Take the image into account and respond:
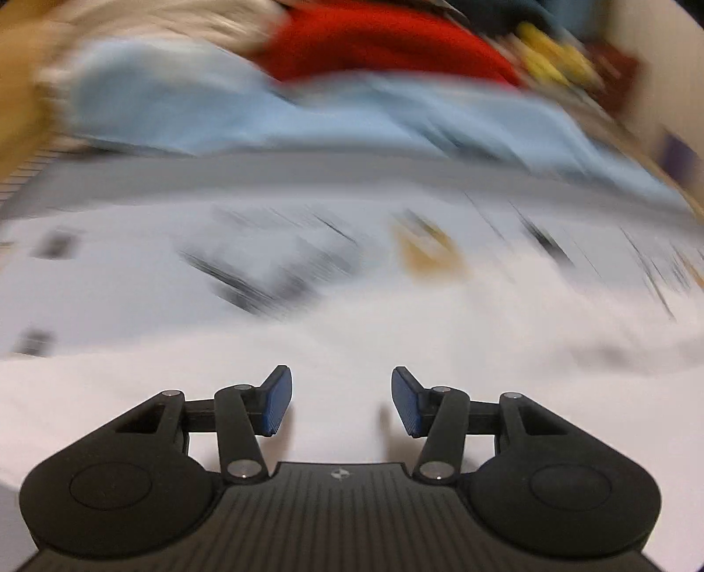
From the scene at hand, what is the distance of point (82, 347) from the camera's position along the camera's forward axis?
205mm

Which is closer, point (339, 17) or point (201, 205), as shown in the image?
point (201, 205)

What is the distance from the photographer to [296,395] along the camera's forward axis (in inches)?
7.81

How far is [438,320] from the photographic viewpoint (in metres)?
0.248

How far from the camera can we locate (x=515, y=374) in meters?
0.214

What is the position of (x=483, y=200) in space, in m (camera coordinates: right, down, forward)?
(0.188, -0.127, 0.397)

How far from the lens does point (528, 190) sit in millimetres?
441

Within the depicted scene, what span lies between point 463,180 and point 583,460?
45.0 centimetres

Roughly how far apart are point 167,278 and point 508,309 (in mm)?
303

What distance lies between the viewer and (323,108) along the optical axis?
0.535m

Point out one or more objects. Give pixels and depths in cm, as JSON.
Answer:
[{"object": "printed desk cover", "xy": [132, 247], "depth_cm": 29.5}, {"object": "white garment", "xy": [352, 335], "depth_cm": 23.4}, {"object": "red cloth", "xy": [383, 44], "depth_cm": 46.4}, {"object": "light blue cloth", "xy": [308, 119], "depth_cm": 51.7}]

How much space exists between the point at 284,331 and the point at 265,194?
208 millimetres

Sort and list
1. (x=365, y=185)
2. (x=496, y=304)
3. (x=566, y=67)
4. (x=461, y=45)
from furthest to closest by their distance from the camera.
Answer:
(x=566, y=67) → (x=461, y=45) → (x=365, y=185) → (x=496, y=304)

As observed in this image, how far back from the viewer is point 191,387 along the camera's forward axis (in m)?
0.195

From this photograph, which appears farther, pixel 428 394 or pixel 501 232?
pixel 501 232

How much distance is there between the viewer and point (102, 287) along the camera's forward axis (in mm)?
252

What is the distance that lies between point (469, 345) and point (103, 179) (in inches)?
22.96

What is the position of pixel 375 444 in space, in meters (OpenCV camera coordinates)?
(0.019, 0.088, 0.178)
